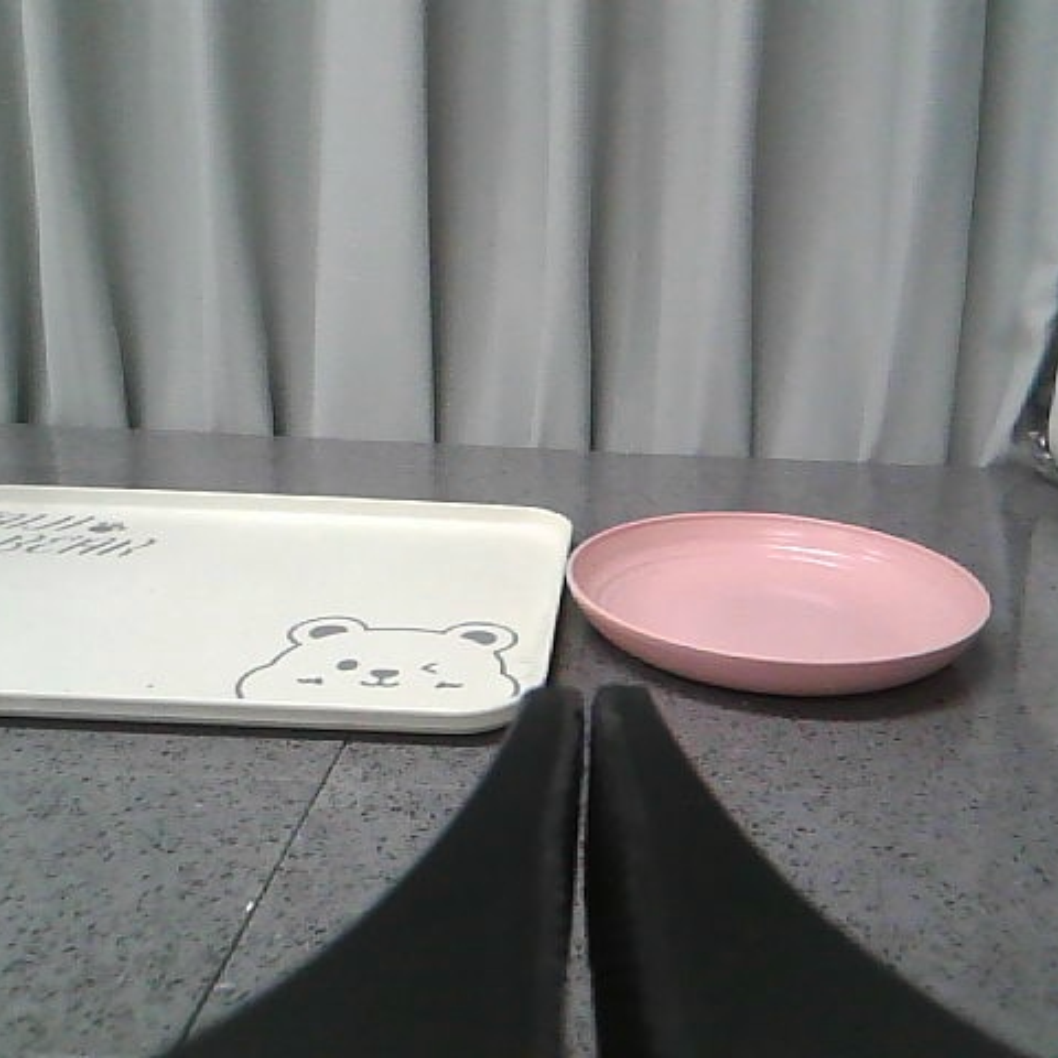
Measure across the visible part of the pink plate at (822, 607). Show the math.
Real size ≈ 18.9 cm
Endpoints: (568, 585), (983, 622)
Size in pixels = √((983 − 568)² + (622 − 585)²) = 417 px
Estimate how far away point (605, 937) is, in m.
0.091
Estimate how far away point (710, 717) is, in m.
0.446
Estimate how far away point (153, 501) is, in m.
0.679
